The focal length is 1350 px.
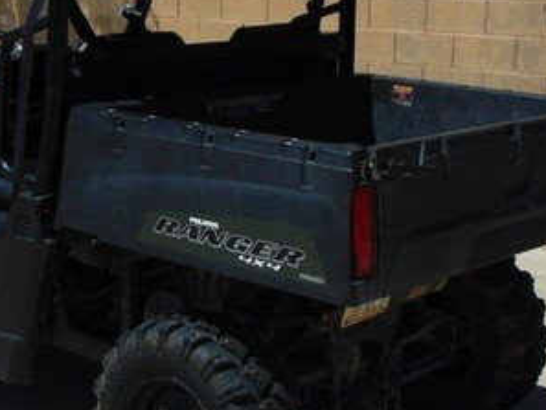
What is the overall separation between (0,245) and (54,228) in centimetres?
24

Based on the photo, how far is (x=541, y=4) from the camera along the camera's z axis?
811cm

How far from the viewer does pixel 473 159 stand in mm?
3987

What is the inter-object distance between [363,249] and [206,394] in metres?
0.66

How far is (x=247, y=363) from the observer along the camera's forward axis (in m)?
3.90

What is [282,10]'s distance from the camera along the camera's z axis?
8.69m

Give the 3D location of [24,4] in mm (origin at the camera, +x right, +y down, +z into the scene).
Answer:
(-943, -761, 5088)

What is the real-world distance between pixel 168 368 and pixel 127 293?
1.72 feet

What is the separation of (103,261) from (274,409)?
2.86 ft

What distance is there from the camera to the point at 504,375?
4926 mm

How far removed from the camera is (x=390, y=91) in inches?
204

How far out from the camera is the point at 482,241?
13.3 ft

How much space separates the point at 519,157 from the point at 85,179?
1.34 meters

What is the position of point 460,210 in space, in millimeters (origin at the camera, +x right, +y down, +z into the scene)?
(542, 16, 3965)

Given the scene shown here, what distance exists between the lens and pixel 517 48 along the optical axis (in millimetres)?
8250

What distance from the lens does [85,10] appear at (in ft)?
15.5

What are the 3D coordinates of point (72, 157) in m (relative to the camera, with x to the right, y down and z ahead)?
(-0.63, -0.15, 4.24)

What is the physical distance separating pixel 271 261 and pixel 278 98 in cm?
140
